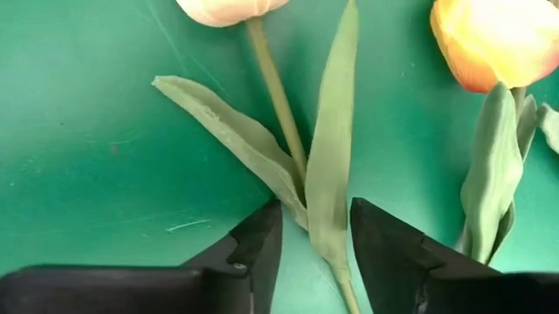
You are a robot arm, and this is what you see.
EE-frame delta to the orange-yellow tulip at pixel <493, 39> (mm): right: 59; up: 61; forward: 4
